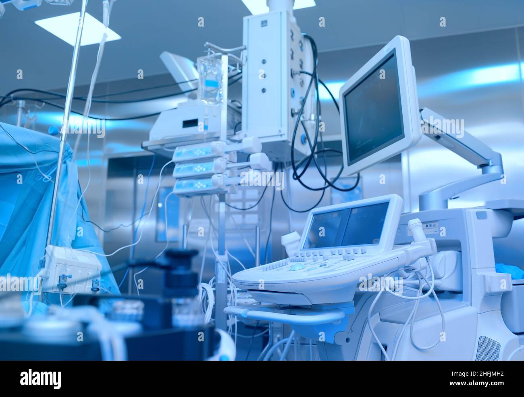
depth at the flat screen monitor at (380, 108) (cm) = 167.1
